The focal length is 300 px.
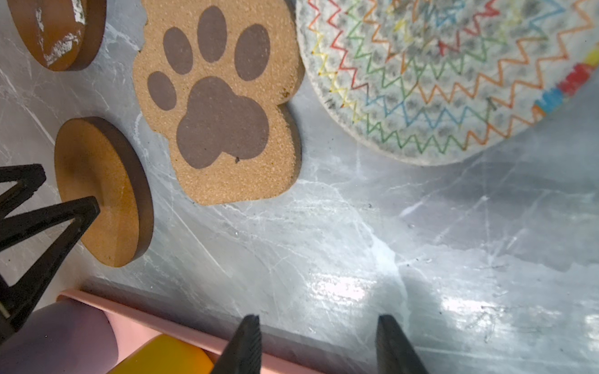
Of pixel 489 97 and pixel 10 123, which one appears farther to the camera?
pixel 10 123

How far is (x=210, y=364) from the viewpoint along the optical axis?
223 mm

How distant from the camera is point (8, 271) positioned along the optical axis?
0.45 metres

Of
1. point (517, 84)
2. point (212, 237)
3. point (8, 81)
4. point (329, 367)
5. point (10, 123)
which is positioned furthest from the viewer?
point (10, 123)

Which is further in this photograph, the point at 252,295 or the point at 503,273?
the point at 252,295

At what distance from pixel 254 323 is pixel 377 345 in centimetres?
3.9

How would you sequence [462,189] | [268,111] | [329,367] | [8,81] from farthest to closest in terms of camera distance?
[8,81]
[329,367]
[268,111]
[462,189]

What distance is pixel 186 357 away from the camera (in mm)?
217

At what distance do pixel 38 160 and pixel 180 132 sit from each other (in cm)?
21.6

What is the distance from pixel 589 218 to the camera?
0.306 ft

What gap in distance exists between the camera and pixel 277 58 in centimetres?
13.2

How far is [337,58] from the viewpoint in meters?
0.12

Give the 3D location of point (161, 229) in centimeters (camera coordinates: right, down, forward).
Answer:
(-9.7, 2.7, 23.0)

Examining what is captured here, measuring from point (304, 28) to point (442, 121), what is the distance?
6.5 cm

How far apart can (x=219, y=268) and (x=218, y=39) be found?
0.13m

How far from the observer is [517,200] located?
0.338 ft

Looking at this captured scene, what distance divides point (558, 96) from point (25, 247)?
0.50 m

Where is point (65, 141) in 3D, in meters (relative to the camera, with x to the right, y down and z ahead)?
(-0.176, -0.034, 0.245)

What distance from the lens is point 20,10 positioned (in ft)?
0.76

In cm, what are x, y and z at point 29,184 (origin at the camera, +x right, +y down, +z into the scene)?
(-20.5, -0.4, 25.1)

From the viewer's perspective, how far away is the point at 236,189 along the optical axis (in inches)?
6.59

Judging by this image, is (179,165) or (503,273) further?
(179,165)

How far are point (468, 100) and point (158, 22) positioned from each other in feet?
0.52
